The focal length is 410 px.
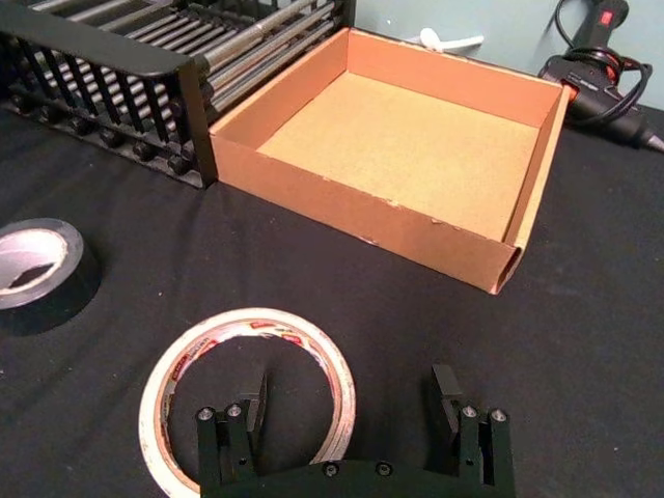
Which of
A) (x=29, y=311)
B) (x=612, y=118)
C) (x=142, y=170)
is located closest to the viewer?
(x=29, y=311)

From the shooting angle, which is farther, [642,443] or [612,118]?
[612,118]

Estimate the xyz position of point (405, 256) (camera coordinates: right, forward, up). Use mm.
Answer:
(43, 247, -1)

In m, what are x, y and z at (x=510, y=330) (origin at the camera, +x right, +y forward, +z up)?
(0.094, 0.218, -0.040)

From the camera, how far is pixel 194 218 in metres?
0.26

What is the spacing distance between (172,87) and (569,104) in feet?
1.00

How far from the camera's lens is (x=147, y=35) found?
0.41m

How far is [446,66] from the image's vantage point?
35.3cm

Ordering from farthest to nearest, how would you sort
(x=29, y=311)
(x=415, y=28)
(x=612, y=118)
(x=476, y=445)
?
(x=415, y=28)
(x=612, y=118)
(x=29, y=311)
(x=476, y=445)

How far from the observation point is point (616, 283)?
24.1 cm

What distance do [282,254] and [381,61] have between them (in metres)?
0.23

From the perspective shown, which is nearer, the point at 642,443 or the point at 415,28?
the point at 642,443

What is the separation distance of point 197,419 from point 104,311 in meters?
0.10

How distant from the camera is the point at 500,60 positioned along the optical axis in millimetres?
430

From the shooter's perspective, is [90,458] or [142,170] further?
[142,170]

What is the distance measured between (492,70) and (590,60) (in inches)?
3.06

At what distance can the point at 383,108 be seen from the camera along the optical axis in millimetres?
357

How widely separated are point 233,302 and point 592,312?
7.85 inches

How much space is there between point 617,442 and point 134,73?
0.957ft

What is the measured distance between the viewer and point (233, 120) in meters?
0.27

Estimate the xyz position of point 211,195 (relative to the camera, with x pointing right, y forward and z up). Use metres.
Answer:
(-0.084, 0.277, 0.041)

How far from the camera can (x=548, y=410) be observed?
0.19 metres

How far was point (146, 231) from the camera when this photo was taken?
25.4cm
